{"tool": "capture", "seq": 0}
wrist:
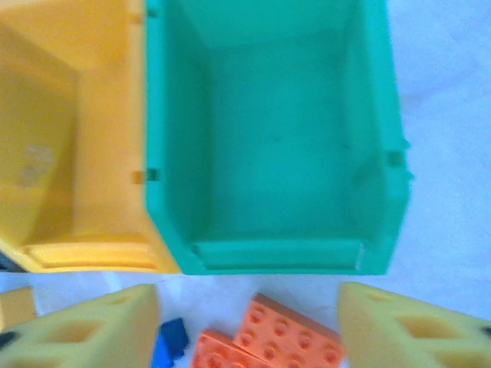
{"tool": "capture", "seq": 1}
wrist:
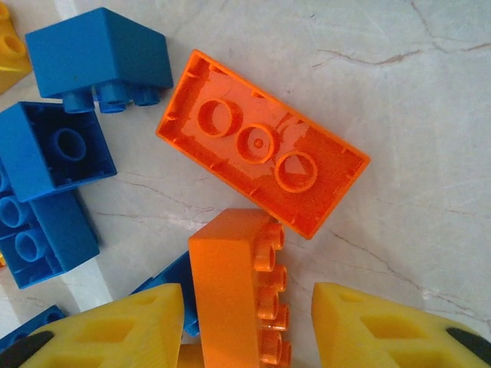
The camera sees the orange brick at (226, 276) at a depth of 87 mm.
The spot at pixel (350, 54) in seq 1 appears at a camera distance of 93 mm.
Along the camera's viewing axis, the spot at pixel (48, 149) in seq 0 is 228 mm out.
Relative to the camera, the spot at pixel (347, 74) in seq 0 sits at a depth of 189 mm.
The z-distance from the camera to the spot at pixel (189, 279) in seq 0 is 225 mm.
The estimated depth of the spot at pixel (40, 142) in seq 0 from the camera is 222 mm.
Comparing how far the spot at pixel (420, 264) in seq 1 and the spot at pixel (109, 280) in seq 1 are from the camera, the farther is the spot at pixel (109, 280) in seq 1.
